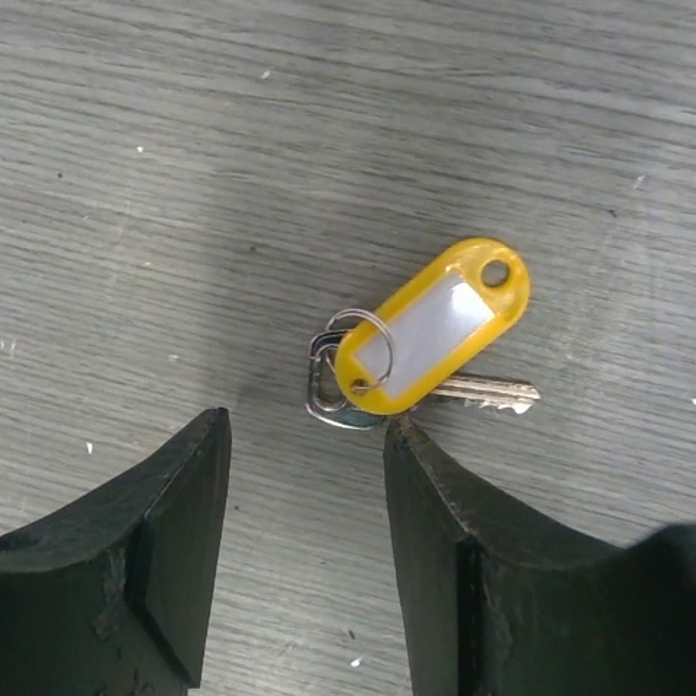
At its longest, the yellow-tagged key measures roughly 2 in.
From where the picture was taken, the yellow-tagged key is about 5 in away.
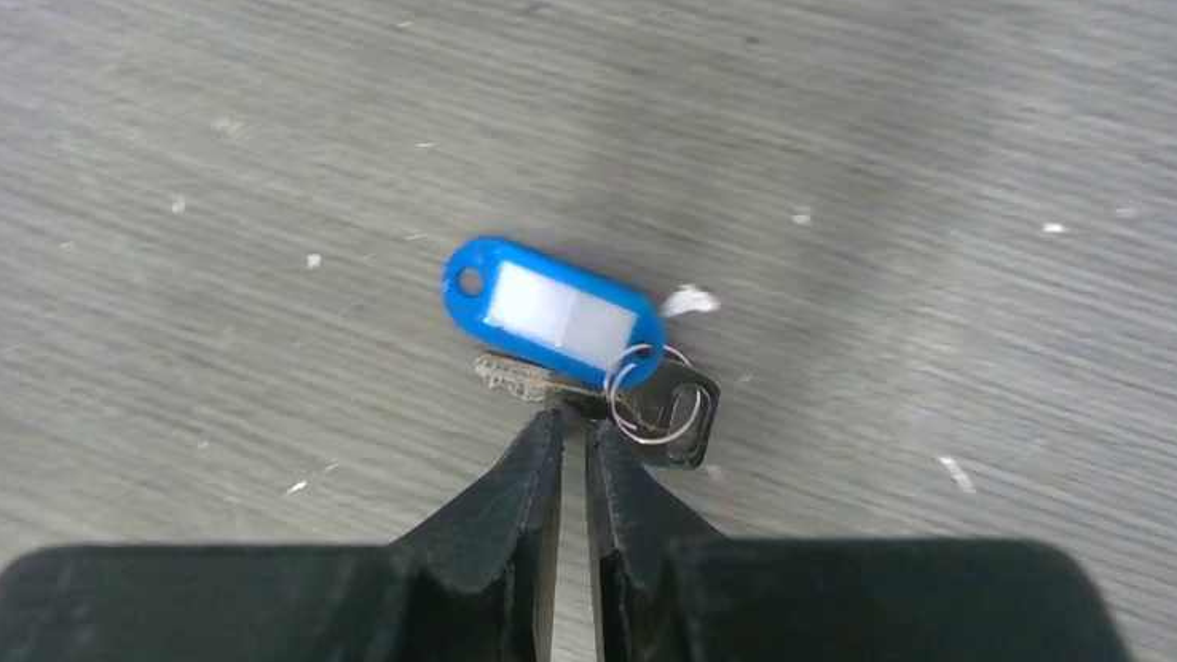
At its longest, the blue tag measures roughly 2 in.
From where the picture was taken, the blue tag is about 5 in away.
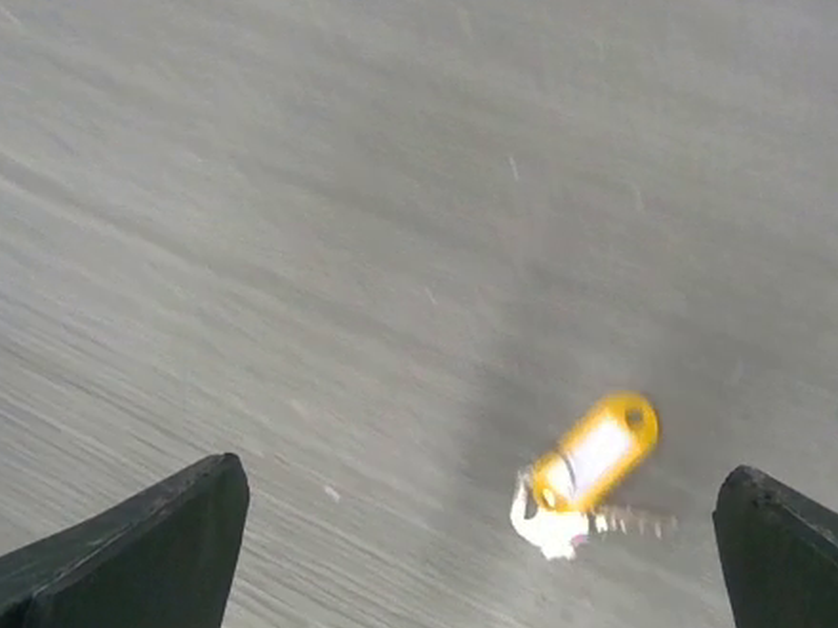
From where the picture was taken, the yellow-tagged key is about 11 in away.
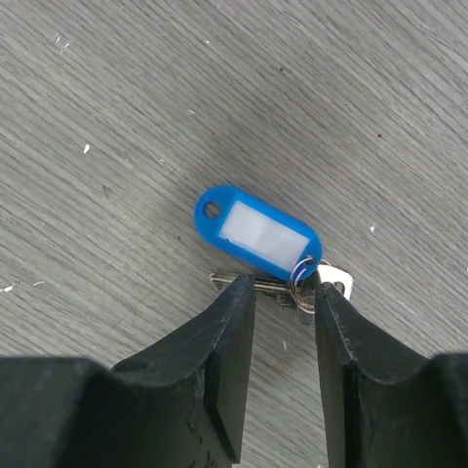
From where the picture was taken, the blue plastic tag is about 6 in away.
